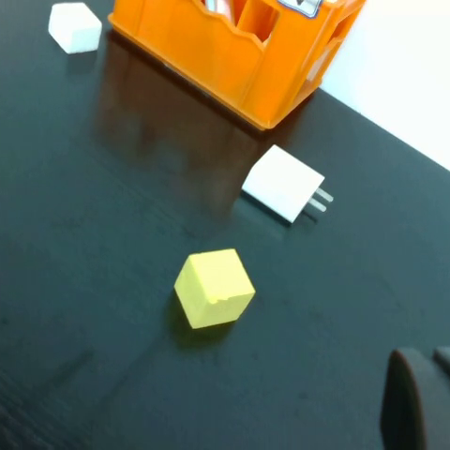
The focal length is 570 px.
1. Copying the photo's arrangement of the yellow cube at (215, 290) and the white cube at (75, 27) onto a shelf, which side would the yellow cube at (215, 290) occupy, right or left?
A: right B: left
A
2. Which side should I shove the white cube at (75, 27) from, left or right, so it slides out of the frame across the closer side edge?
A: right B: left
A
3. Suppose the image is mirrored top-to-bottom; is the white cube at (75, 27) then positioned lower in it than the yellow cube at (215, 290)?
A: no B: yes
B
